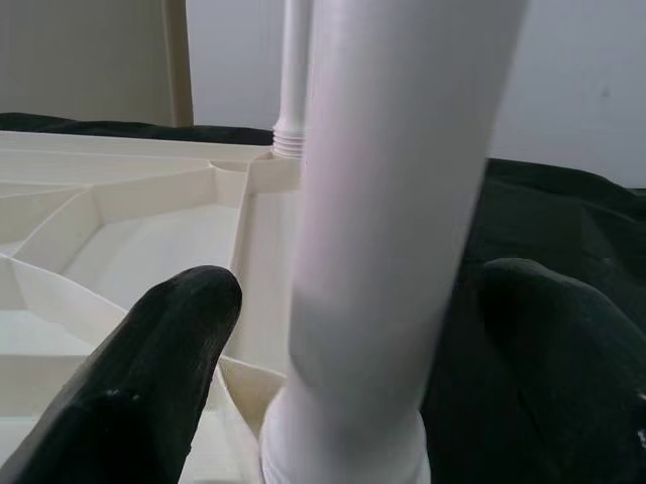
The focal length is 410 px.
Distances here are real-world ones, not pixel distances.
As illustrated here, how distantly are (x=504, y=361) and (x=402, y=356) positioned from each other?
2.3cm

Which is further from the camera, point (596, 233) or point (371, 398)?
point (596, 233)

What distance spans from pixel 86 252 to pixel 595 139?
1.690ft

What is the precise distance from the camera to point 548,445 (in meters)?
0.070

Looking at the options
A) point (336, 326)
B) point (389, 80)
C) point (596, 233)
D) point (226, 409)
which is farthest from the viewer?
point (596, 233)

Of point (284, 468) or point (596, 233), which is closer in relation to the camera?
point (284, 468)

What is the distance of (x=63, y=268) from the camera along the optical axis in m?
0.217

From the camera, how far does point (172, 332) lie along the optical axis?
67 millimetres

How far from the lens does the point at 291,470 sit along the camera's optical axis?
95 mm

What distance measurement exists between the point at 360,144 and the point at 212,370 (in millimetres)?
50

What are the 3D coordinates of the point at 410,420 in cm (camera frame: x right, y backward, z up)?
(2.1, -10.0, -4.5)

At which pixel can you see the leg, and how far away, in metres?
(389, 232), 0.071 metres

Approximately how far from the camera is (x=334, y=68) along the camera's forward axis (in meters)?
0.064

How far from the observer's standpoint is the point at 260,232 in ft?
0.851

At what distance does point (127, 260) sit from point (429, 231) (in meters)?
0.198

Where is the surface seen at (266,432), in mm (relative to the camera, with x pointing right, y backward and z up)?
(-14, -104, -50)

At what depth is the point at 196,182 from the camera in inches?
12.42

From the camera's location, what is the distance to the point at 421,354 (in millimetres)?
88
